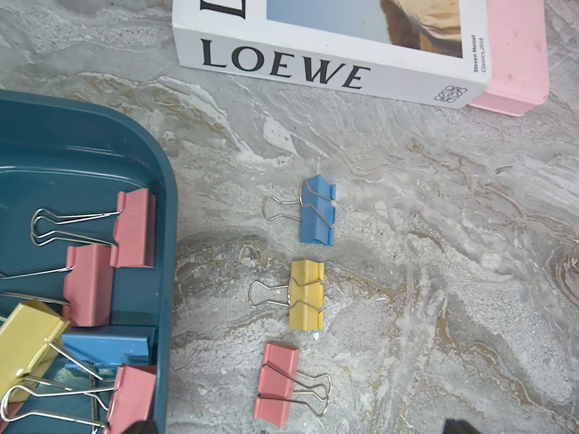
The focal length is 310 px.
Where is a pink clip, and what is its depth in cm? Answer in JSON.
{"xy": [136, 203], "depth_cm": 22.0}
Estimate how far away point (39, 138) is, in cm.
19.9
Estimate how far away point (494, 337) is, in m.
0.301
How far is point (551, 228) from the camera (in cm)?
33.5
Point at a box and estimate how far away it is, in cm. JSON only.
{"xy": [393, 41], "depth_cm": 26.3}
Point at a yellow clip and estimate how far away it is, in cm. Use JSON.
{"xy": [18, 352], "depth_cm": 18.3}
